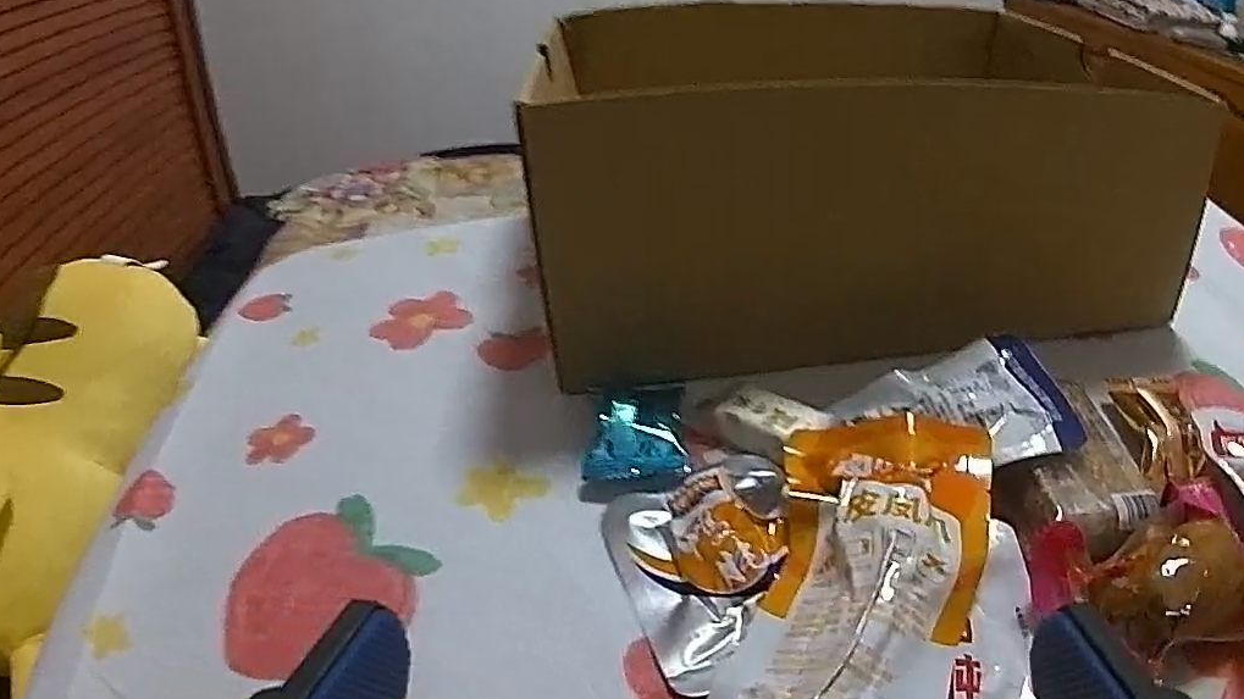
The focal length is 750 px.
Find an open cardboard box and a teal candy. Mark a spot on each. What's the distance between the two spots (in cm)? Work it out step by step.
Open cardboard box: at (867, 193), depth: about 26.9 cm
Teal candy: at (634, 438), depth: about 25.6 cm
Difference in the image plane: about 12.3 cm
Depth difference = 26.9 - 25.6 = 1.3 cm
Distance = sqrt(difference in the image plane^2 + depth difference^2) = sqrt(12.3^2 + 1.3^2) = 12.4 cm
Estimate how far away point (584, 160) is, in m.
0.244
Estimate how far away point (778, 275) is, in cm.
28.5
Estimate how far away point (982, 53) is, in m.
0.463
